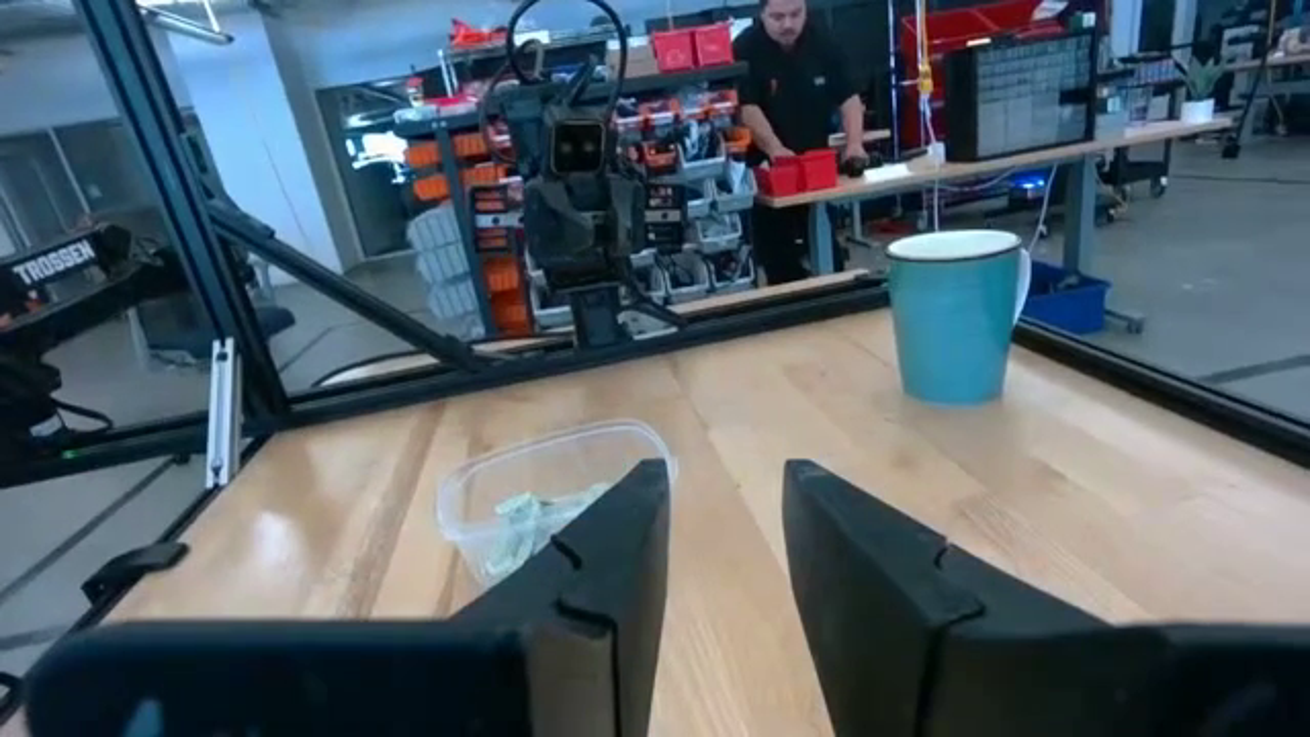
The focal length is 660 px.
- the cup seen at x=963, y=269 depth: 466 millimeters
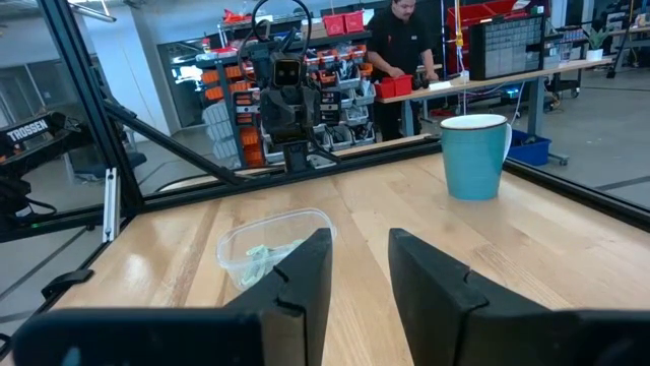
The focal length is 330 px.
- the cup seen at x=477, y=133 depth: 465 millimeters
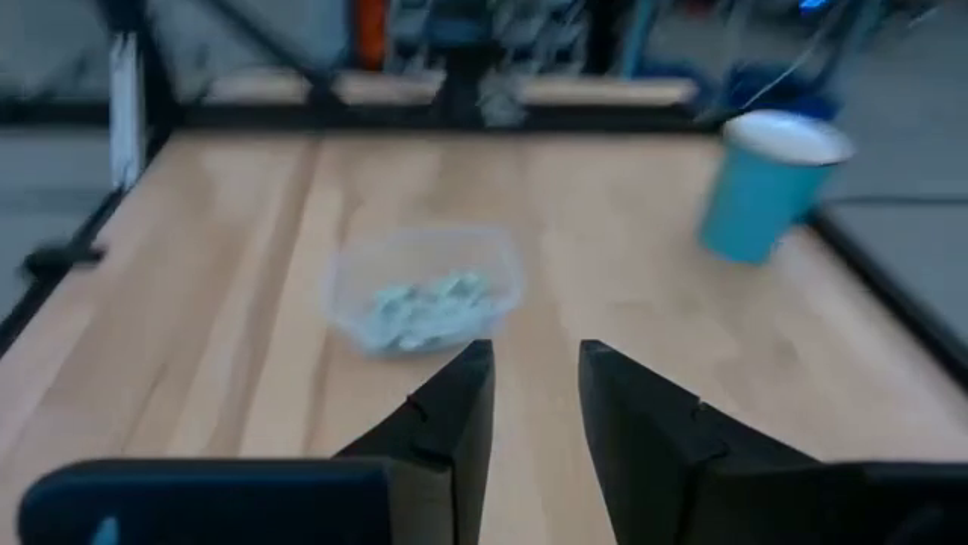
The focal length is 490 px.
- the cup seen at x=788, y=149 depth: 401 millimeters
